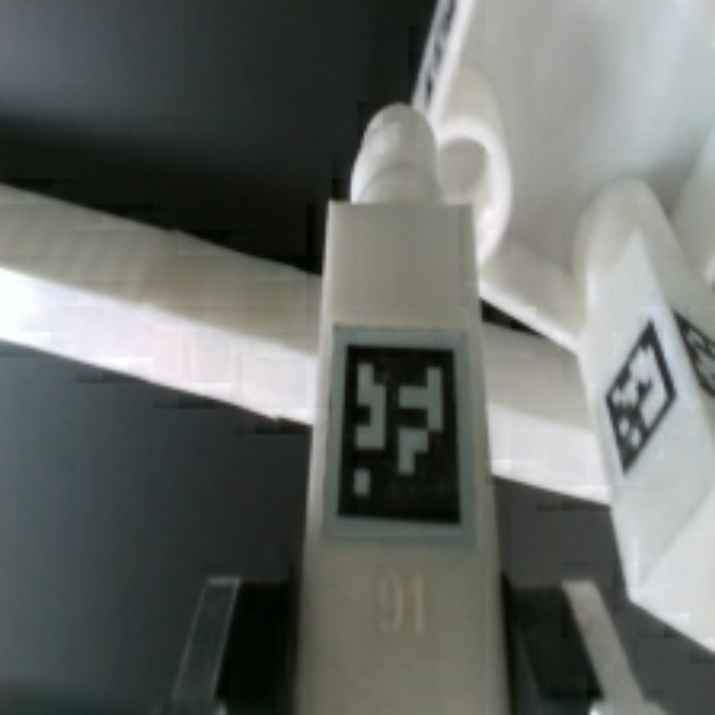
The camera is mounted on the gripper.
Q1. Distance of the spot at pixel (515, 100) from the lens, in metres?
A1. 0.178 metres

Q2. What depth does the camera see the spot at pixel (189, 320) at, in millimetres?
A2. 186 millimetres

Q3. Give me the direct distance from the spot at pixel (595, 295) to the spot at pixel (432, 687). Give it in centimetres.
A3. 13.7 centimetres

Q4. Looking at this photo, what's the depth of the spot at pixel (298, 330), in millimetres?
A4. 192 millimetres

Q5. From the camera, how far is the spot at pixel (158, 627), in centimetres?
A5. 31.0 centimetres

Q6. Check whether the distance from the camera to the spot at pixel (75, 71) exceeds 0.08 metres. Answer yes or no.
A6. yes

